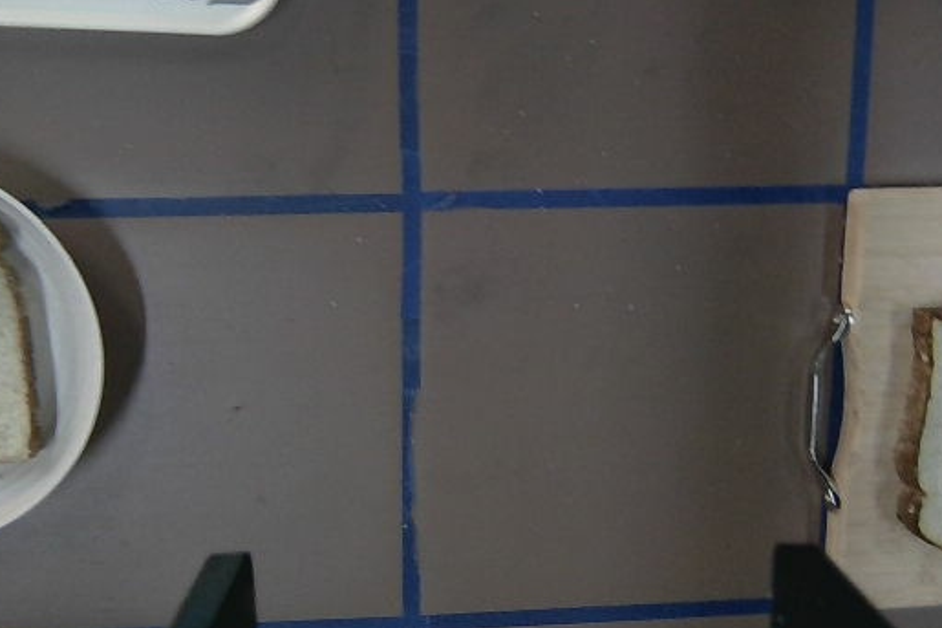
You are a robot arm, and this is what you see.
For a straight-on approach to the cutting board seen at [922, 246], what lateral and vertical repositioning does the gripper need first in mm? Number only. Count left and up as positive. [-241, 32]
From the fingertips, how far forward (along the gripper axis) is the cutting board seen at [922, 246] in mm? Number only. 298
